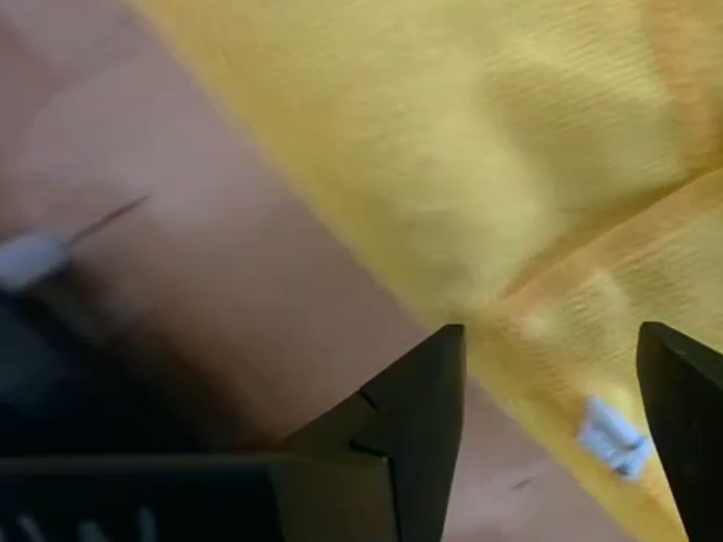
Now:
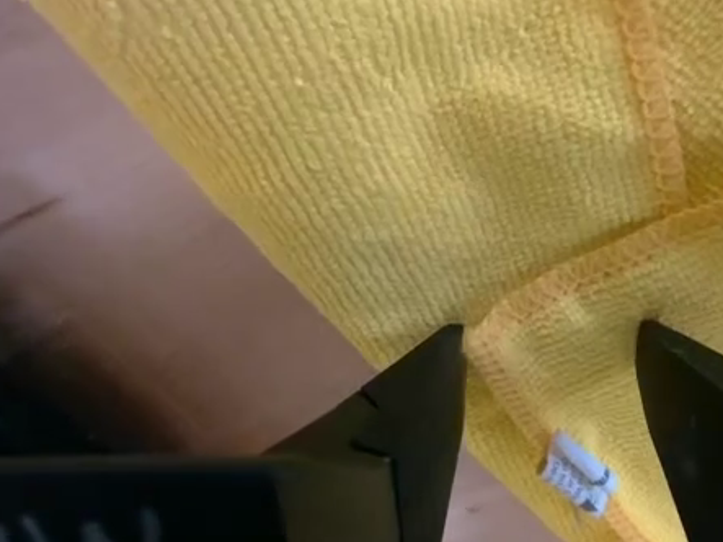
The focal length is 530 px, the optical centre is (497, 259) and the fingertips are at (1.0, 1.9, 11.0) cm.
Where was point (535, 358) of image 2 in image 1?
[572, 332]
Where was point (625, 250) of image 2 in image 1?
[654, 219]
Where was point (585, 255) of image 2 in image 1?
[616, 228]
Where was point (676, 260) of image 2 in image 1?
[703, 223]
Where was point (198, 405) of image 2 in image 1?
[265, 383]
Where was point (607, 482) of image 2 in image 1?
[641, 447]
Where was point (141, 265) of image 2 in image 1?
[217, 253]
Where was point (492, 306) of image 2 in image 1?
[526, 283]
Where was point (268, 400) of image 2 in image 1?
[326, 377]
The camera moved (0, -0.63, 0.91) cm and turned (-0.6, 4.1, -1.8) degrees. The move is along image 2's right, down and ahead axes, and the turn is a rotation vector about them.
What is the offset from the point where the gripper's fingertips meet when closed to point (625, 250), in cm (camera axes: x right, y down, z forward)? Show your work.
Match in image 1: (654, 219)
Lens distortion: small
With the camera's turn undone = (654, 219) rotated by (0.6, -4.1, 1.8) degrees = (615, 218)
Shift in y = 218 - 250 = -32 px
Pixels from centre = 218 - 259 = -41 px
Depth = (focal length * move down - pixels from centre * move ahead) / shift = (530 * (-0.63) - (-41) * 0.91) / (-32) = (-333.9 - (-37.31)) / (-32) = -296.59 / (-32) = 9.3 cm
Right of the camera = (x - centre x) * depth / focal length = (625 - 497) * 9.3 / 530 = 2.2 cm
Down from the camera = (y - centre y) * depth / focal length = (250 - 259) * 9.3 / 530 = -0.2 cm
Offset = (right, down, depth) - fingertips = (2.2, -0.2, 9.3) - (1.0, 1.9, 11.0) = (1.2, -2.1, -1.7) cm
Would closing now pinch that exact spot? no
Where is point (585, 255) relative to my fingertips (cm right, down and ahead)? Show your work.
Match in image 1: (616, 228)
Lens distortion: small
With the camera's turn undone = (616, 228) rotated by (0.6, -4.1, 1.8) degrees = (578, 226)
Shift in y = 226 - 255 = -29 px
Pixels from centre = 226 - 259 = -33 px
Depth = (focal length * move down - pixels from centre * move ahead) / shift = (530 * (-0.63) - (-33) * 0.91) / (-29) = (-333.9 - (-30.03)) / (-29) = -303.87 / (-29) = 10.5 cm
Right of the camera = (x - centre x) * depth / focal length = (585 - 497) * 10.5 / 530 = 1.7 cm
Down from the camera = (y - centre y) * depth / focal length = (255 - 259) * 10.5 / 530 = -0.1 cm
Offset = (right, down, depth) - fingertips = (1.7, -0.1, 10.5) - (1.0, 1.9, 11.0) = (0.7, -2.0, -0.5) cm
Would closing now pinch that exact spot? no
